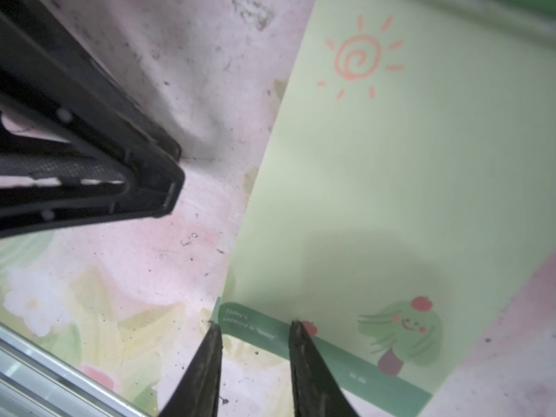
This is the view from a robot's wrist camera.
Q: Where does the thin pale page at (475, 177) sit, left or right, with respect to the gripper?
A: I'm going with right.
Q: How much should the hand move up or down, in its own frame, to line up with the thin pale page?
A: 0.064 m up relative to the gripper axis.
